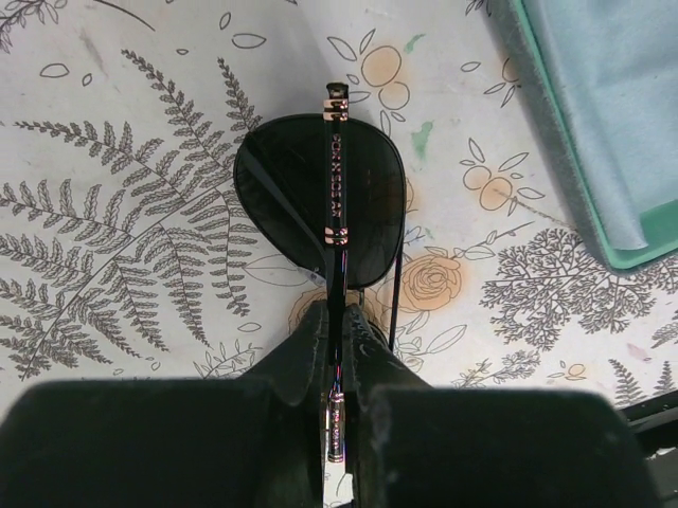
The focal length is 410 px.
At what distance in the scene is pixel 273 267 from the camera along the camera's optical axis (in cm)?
15.9

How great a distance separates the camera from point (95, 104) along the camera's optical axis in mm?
129

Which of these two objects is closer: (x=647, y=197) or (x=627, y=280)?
(x=647, y=197)

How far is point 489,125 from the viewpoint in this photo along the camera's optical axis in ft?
0.456

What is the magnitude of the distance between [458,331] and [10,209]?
0.579 feet

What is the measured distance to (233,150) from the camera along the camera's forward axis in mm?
138

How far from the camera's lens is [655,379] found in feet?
0.650

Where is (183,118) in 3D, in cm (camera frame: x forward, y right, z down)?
(13.2, -5.1, -4.5)

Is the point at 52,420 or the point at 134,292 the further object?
the point at 134,292

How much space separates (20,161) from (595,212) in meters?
0.193

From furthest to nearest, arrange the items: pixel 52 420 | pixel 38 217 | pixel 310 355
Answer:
1. pixel 38 217
2. pixel 310 355
3. pixel 52 420

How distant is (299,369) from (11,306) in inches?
5.47

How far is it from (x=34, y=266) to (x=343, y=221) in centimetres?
12.1

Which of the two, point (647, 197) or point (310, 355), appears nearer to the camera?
point (310, 355)

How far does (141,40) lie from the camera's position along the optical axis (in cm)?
12.2

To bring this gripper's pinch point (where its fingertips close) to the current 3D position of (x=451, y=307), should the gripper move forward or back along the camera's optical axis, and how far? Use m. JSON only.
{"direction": "forward", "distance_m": 0.023}

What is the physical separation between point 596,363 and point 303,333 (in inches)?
6.10

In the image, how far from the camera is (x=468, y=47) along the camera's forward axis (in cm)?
12.8

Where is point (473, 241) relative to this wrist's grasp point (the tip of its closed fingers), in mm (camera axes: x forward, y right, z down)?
(9, 53, -25)

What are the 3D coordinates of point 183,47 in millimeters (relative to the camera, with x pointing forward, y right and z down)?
(123, -47, -64)

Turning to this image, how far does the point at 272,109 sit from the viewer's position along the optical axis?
13.3cm

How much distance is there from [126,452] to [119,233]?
137 millimetres

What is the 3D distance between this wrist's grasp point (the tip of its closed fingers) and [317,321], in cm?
2.8

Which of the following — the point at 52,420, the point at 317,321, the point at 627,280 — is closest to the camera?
the point at 52,420

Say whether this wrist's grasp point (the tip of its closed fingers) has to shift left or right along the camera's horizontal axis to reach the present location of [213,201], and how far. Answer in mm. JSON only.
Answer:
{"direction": "left", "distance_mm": 43}

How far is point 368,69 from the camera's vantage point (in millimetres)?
129

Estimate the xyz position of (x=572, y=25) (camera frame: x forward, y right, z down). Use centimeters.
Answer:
(11.6, 6.6, -6.6)
